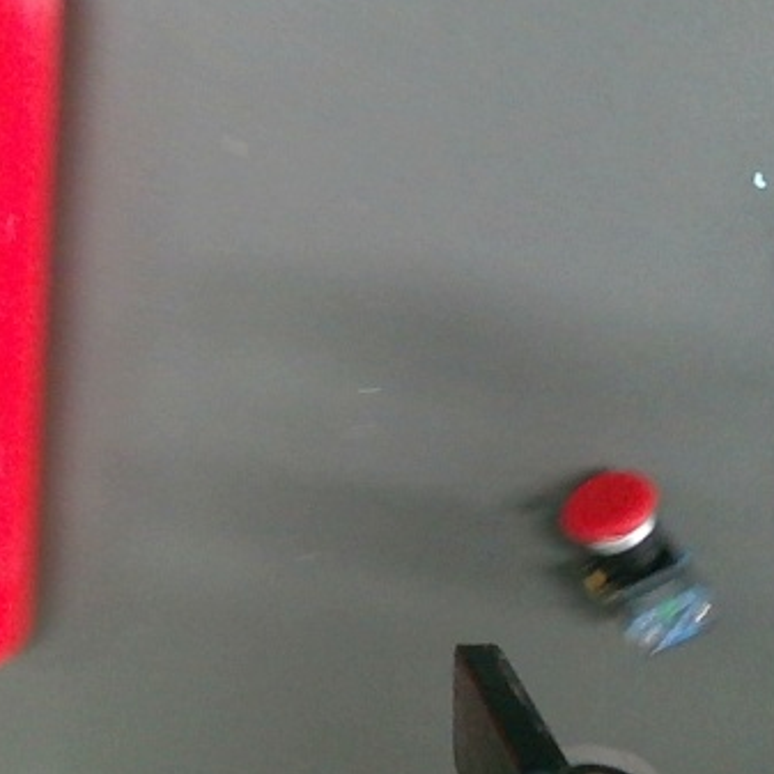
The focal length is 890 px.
Operator: How big is the red-capped button at <612, 504> along its longest side?
Robot: About 1.8 inches.
Operator: Could you estimate how far the red-capped button at <612, 504> is from the camera?
Robot: About 15.3 inches.
Operator: How wide must the gripper open to fit around the red-capped button at <612, 504>?
Robot: About 1.1 inches.
